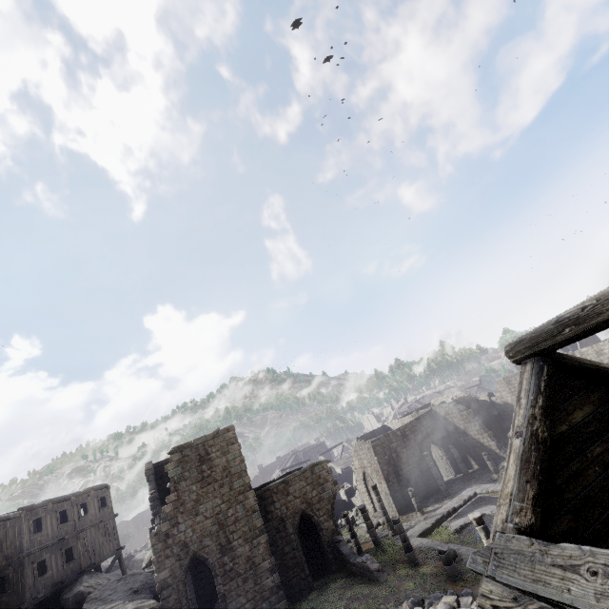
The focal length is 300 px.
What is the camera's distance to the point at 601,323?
400cm

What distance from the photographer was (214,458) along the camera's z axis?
19656 millimetres

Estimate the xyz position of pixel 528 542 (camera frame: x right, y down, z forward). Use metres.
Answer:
(2.17, 2.31, 2.95)

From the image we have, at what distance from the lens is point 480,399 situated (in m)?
41.5

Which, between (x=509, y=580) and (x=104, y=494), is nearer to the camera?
(x=509, y=580)

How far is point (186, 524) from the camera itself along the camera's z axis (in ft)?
57.8

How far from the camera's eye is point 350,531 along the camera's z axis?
2416cm

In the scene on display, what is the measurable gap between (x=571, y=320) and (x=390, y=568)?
851 inches

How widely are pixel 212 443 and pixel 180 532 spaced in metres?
4.78

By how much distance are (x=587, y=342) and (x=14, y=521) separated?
7783cm

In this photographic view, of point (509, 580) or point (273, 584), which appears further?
point (273, 584)

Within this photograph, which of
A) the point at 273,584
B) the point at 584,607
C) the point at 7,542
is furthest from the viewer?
the point at 7,542

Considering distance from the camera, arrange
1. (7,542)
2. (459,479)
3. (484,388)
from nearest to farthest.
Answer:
(7,542) < (459,479) < (484,388)

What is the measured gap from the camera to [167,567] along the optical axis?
54.1 ft

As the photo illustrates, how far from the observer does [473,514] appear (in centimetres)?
1408

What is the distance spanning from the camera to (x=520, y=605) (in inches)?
108

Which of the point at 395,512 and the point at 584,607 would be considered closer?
the point at 584,607

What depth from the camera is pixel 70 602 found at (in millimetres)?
20484

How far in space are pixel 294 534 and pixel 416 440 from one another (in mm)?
18952

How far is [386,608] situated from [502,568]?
52.5ft

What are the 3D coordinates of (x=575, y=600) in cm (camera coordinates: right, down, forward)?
(212, 232, 238)

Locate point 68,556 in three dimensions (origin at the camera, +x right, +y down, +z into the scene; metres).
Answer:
(-18.43, 19.70, 23.83)

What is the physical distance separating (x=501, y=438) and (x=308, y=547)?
94.7ft
